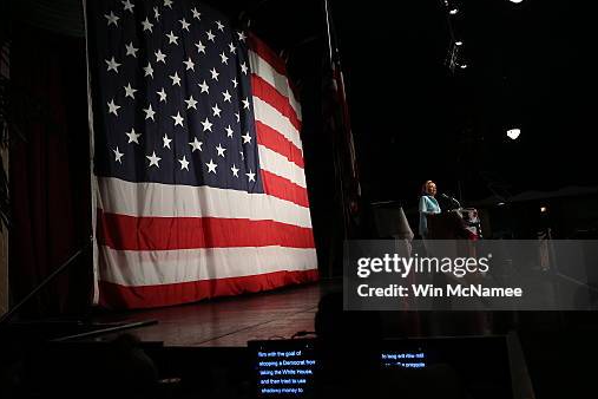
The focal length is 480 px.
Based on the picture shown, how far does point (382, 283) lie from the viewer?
4.46 m

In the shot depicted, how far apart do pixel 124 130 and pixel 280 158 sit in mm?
2760

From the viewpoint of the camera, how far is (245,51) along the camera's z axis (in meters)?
5.82

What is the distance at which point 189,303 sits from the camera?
445 centimetres

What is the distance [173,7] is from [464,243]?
139 inches

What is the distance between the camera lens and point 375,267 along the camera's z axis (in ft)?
15.2

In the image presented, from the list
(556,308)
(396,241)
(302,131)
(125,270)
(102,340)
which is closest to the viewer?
(102,340)

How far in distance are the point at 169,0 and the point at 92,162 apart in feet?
6.49

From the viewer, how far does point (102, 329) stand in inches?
95.9

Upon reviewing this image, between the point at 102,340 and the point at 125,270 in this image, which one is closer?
the point at 102,340

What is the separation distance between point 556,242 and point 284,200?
10.3ft

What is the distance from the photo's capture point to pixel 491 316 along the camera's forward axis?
276 cm

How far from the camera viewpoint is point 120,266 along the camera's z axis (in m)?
3.71

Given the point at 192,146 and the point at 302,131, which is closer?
the point at 192,146

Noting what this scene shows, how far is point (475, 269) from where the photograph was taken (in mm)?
4497

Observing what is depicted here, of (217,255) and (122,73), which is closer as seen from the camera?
(122,73)

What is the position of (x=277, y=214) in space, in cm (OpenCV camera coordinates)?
(-27, 19, 604)

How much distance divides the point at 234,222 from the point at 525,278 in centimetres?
341

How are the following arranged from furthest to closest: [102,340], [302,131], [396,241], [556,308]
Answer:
[302,131] > [396,241] > [556,308] > [102,340]

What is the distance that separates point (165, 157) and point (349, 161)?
5.46ft

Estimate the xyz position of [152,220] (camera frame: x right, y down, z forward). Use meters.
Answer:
(-1.26, 0.18, 4.04)

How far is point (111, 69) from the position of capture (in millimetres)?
3819

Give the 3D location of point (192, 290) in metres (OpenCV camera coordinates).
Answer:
(-0.99, 0.85, 4.39)
